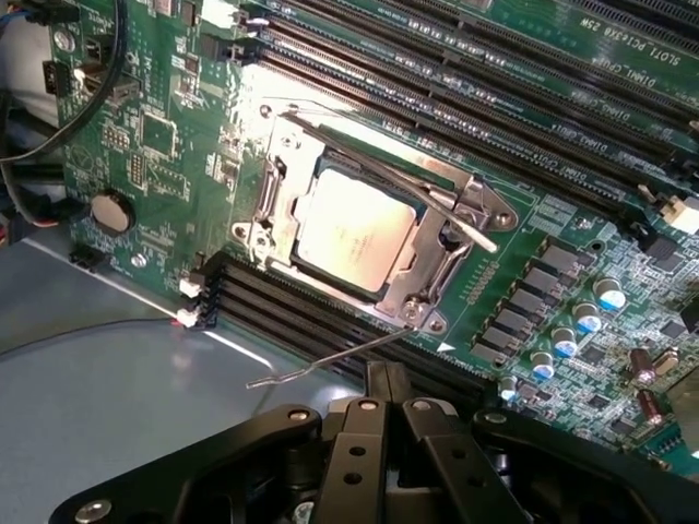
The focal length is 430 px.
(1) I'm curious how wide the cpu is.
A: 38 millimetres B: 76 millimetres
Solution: A: 38 millimetres
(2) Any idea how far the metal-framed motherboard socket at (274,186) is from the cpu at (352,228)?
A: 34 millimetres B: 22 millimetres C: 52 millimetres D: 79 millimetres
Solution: A: 34 millimetres
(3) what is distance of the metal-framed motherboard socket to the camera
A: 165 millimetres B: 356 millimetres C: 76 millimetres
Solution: A: 165 millimetres
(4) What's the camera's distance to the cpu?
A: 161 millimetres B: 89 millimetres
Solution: A: 161 millimetres
